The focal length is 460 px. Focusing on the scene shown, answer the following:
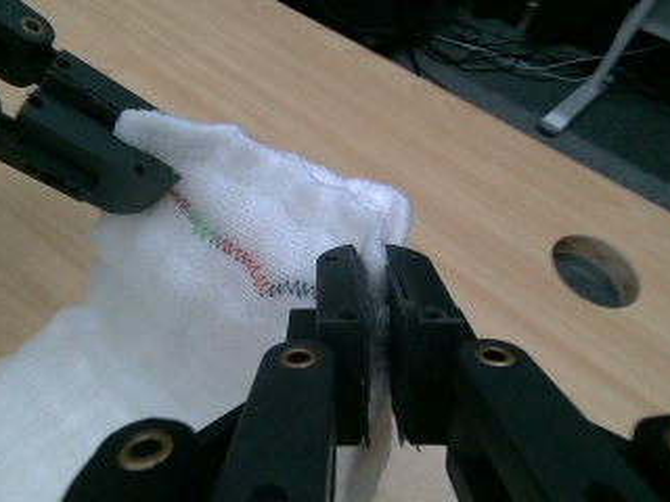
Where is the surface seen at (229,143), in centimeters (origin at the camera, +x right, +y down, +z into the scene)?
(-2.7, -2.8, 11.7)

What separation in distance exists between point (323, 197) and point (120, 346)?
0.116m

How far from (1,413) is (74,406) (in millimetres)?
24

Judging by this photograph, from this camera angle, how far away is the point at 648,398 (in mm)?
209

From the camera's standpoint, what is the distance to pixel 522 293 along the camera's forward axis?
0.773 feet

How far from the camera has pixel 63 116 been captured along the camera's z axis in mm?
115

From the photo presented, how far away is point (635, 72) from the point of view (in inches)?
66.49

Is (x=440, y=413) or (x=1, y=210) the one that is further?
(x=1, y=210)

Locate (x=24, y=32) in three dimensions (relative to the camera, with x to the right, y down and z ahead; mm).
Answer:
(-85, -60, 123)

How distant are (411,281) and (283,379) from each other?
0.110 feet

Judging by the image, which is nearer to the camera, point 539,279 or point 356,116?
point 539,279

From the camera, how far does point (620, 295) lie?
252mm

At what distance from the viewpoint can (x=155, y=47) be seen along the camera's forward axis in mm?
327

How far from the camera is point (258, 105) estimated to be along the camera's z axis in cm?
30.2

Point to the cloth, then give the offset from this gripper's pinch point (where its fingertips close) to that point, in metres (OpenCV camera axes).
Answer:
(204, 304), offset (-0.043, 0.008, 0.009)

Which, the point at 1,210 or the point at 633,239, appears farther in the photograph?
the point at 633,239

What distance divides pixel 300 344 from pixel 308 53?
1.074ft

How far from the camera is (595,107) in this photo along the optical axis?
159.6cm
